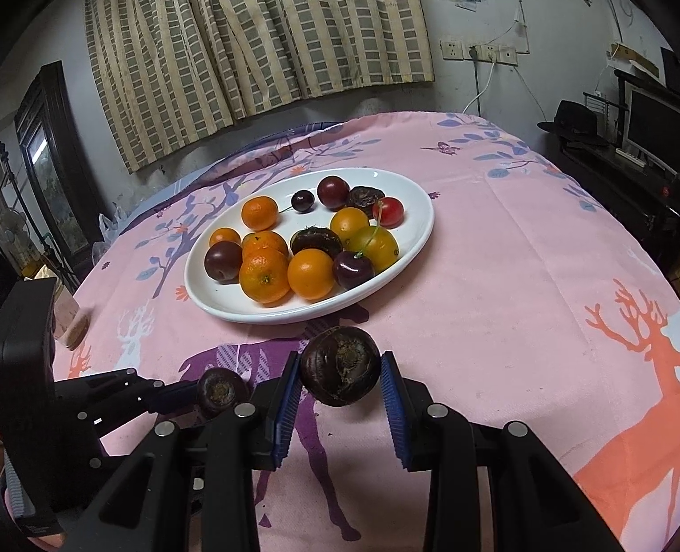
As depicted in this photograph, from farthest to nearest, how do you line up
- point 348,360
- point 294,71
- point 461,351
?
point 294,71 > point 461,351 > point 348,360

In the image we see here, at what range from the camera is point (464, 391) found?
0.452 ft

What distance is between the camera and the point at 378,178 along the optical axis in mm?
318

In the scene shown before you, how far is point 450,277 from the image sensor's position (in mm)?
204

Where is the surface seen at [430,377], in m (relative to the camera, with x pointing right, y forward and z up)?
(0.055, 0.151, -0.061)

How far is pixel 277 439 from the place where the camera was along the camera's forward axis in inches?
2.58

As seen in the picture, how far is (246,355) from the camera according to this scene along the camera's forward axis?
0.20m

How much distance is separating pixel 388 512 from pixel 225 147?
1.29 meters

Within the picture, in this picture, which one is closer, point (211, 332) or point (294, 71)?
point (211, 332)

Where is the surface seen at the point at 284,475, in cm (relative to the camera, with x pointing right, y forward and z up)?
(-3.2, 12.5, -11.5)

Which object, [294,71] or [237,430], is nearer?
[237,430]

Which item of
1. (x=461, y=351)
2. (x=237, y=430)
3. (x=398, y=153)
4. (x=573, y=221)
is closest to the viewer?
(x=237, y=430)

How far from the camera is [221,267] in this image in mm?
242

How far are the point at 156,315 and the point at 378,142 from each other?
49.8cm

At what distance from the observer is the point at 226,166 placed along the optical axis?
535mm

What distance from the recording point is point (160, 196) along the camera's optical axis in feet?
1.81

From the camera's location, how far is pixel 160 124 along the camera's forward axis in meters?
0.90

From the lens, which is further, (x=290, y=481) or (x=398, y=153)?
(x=398, y=153)

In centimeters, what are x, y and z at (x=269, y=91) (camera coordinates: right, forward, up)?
(-25.9, 81.6, 68.2)

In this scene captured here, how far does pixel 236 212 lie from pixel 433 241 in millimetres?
247

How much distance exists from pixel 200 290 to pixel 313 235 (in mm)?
120

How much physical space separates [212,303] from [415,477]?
205mm

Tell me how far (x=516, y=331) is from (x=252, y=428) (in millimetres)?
168
